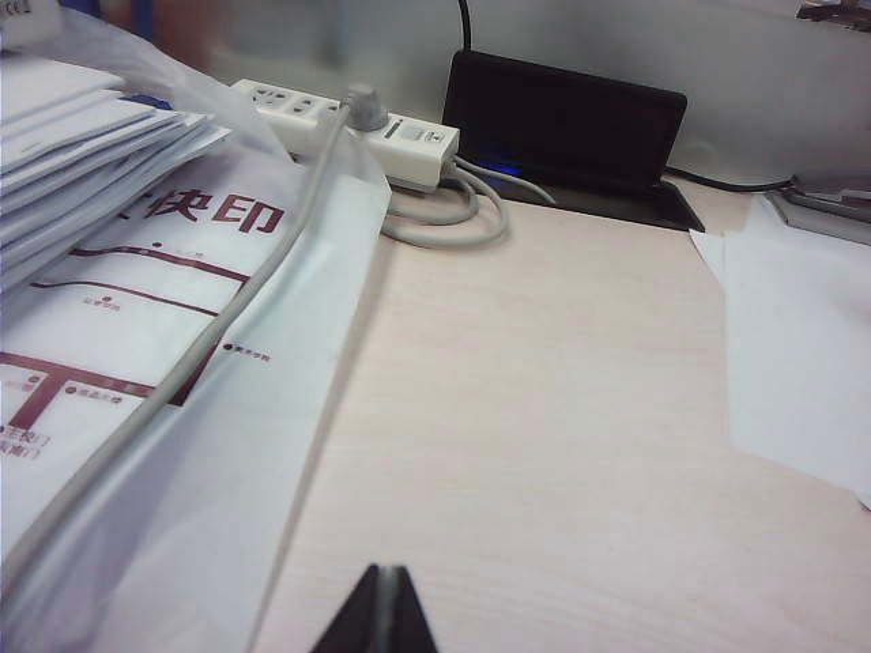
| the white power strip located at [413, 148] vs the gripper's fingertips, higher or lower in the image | higher |
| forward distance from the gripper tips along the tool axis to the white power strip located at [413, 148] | 0.415 meters |
